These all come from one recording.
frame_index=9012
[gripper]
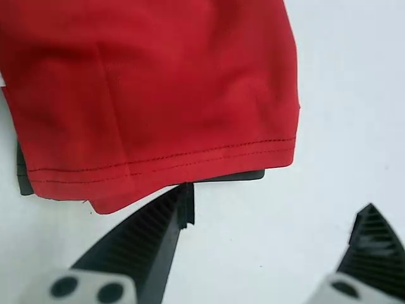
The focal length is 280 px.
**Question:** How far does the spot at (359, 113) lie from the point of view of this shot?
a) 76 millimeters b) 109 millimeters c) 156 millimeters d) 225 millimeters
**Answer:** d) 225 millimeters

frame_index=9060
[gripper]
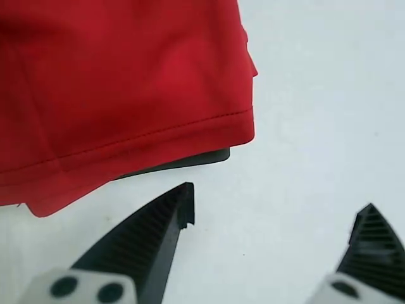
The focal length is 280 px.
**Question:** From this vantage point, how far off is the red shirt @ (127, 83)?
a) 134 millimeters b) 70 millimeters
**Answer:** a) 134 millimeters

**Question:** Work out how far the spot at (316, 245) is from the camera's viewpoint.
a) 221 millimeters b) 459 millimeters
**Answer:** a) 221 millimeters

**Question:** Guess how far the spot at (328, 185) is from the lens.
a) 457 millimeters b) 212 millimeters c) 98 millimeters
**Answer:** b) 212 millimeters

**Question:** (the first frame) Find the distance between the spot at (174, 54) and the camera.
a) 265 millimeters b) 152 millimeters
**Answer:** b) 152 millimeters

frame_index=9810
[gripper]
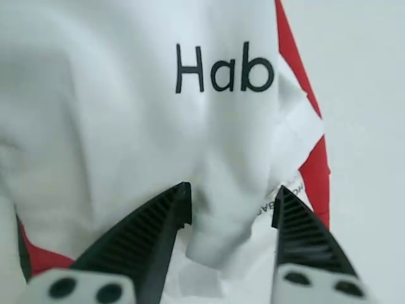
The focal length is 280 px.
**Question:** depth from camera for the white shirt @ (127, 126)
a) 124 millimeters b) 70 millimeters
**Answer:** a) 124 millimeters

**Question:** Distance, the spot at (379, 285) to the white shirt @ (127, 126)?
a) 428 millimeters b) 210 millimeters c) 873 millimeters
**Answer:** b) 210 millimeters

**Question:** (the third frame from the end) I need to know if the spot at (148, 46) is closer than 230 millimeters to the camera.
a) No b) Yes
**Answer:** b) Yes

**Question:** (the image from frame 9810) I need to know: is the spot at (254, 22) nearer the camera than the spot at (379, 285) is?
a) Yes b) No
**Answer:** a) Yes

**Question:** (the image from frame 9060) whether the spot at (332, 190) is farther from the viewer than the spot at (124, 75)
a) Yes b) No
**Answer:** a) Yes

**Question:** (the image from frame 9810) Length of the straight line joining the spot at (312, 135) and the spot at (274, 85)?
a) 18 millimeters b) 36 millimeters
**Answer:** b) 36 millimeters

